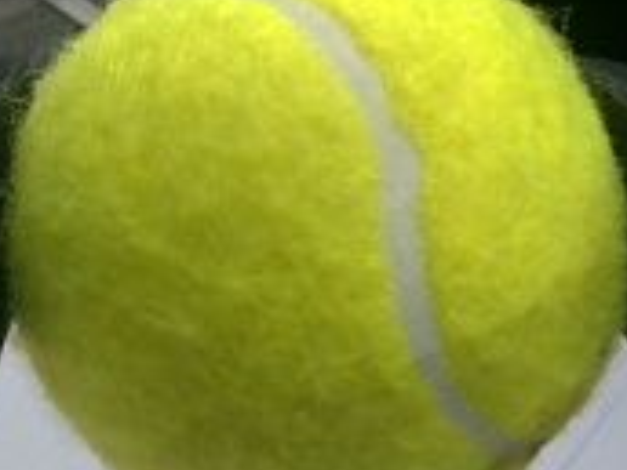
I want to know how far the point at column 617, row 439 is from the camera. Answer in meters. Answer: Roughly 0.371 meters
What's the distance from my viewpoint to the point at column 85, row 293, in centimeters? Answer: Roughly 8.0 centimeters
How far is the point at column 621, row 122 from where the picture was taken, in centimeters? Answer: Roughly 10.0 centimeters
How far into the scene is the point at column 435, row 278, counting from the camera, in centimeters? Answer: Roughly 7.4 centimeters
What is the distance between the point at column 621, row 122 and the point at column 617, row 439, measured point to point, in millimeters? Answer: Roughly 306 millimeters
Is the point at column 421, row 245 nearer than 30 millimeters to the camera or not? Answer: No
